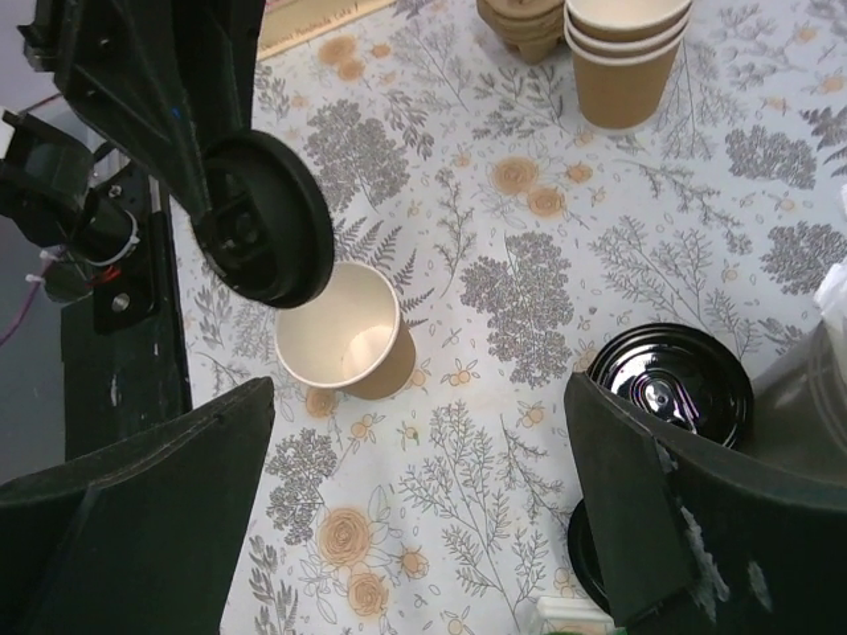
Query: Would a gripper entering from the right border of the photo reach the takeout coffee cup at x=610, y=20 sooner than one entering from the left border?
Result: yes
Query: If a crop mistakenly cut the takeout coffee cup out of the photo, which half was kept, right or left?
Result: left
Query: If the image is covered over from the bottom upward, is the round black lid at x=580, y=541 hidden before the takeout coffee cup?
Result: yes
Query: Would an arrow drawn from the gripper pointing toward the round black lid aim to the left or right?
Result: right
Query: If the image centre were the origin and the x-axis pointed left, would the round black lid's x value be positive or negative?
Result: negative
